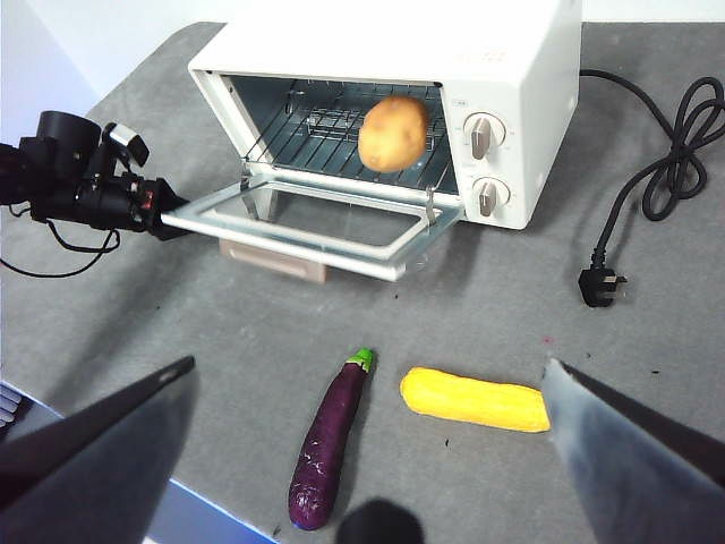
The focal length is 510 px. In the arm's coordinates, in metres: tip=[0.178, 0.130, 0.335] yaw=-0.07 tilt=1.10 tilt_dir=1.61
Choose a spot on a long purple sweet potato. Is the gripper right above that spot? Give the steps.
Long purple sweet potato: pixel (330, 435)
Where the gripper would land: below the image
Error right in the image ≈ -0.095 m
Error up in the image ≈ 0.110 m
Image right, in the arm's axes = (cos(yaw), sin(yaw)) = (cos(-0.07), sin(-0.07)) = (0.998, -0.070)
Image up, in the arm's axes = (-sin(yaw), cos(yaw)) = (0.070, 0.998)
Move = error right × image right + error up × image up = -0.095 × (0.998, -0.070) + 0.110 × (0.070, 0.998) = (-0.087, 0.116) m
Goal = tip + move = (0.178, 0.130) + (-0.087, 0.116) = (0.091, 0.246) m
Length of the move = √((-0.087)² + 0.116²) = 0.145 m
Lined up (within 0.02 m)? 0.145 ≥ 0.02, so no
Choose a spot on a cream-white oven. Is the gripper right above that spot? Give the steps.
Cream-white oven: pixel (510, 68)
Where the gripper would land: below the image
Error right in the image ≈ 0.088 m
Error up in the image ≈ 0.311 m
Image right, in the arm's axes = (cos(yaw), sin(yaw)) = (cos(-0.07), sin(-0.07)) = (0.998, -0.070)
Image up, in the arm's axes = (-sin(yaw), cos(yaw)) = (0.070, 0.998)
Move = error right × image right + error up × image up = 0.088 × (0.998, -0.070) + 0.311 × (0.070, 0.998) = (0.110, 0.304) m
Goal = tip + move = (0.178, 0.130) + (0.110, 0.304) = (0.288, 0.434) m
Length of the move = √(0.110² + 0.304²) = 0.323 m
Lined up (within 0.02 m)? 0.323 ≥ 0.02, so no
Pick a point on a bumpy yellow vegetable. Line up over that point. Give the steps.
Bumpy yellow vegetable: pixel (476, 399)
Where the gripper would land: below the image
Error right in the image ≈ 0.030 m
Error up in the image ≈ 0.127 m
Image right, in the arm's axes = (cos(yaw), sin(yaw)) = (cos(-0.07), sin(-0.07)) = (0.998, -0.070)
Image up, in the arm's axes = (-sin(yaw), cos(yaw)) = (0.070, 0.998)
Move = error right × image right + error up × image up = 0.030 × (0.998, -0.070) + 0.127 × (0.070, 0.998) = (0.039, 0.125) m
Goal = tip + move = (0.178, 0.130) + (0.039, 0.125) = (0.217, 0.255) m
Length of the move = √(0.039² + 0.125²) = 0.131 m
Lined up before the move (within 0.02 m)? 0.131 ≥ 0.02, so no
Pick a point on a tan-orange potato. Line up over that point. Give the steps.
Tan-orange potato: pixel (393, 133)
Where the gripper would land: below the image
Error right in the image ≈ -0.014 m
Error up in the image ≈ 0.351 m
Image right, in the arm's axes = (cos(yaw), sin(yaw)) = (cos(-0.07), sin(-0.07)) = (0.998, -0.070)
Image up, in the arm's axes = (-sin(yaw), cos(yaw)) = (0.070, 0.998)
Move = error right × image right + error up × image up = -0.014 × (0.998, -0.070) + 0.351 × (0.070, 0.998) = (0.011, 0.351) m
Goal = tip + move = (0.178, 0.130) + (0.011, 0.351) = (0.189, 0.481) m
Length of the move = √(0.011² + 0.351²) = 0.351 m
Lined up before the move (within 0.02 m)? 0.351 ≥ 0.02, so no
